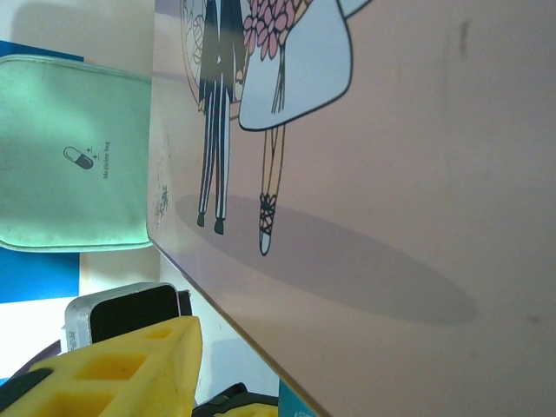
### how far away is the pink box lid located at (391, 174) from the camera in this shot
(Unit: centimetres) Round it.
4 cm

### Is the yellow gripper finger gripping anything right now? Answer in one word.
No

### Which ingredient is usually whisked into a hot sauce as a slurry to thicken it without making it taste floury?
Cornstarch mixed with water

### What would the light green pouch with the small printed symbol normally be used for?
Carrying medicines

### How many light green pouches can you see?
There is one light green pouch.

